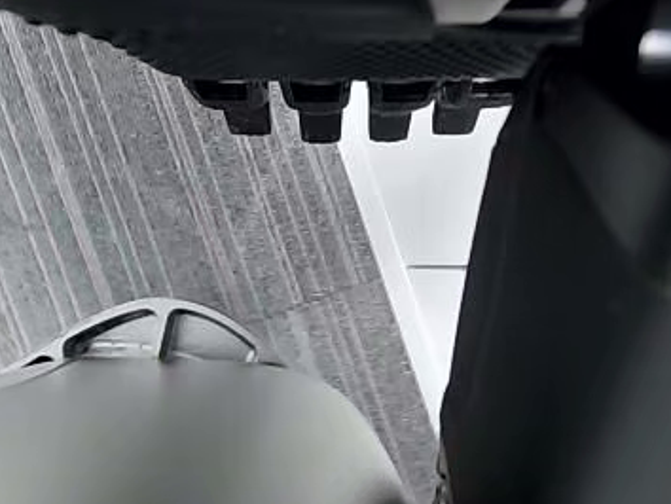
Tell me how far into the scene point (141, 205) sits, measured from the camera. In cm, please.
56.2 centimeters

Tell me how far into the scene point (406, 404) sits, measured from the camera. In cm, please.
62.3 centimeters

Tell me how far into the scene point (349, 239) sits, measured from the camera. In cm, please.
60.3 centimeters

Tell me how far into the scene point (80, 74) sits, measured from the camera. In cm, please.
54.7 centimeters

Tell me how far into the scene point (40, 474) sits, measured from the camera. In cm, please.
7.9 centimeters

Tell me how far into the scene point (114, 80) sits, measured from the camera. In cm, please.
55.4 centimeters

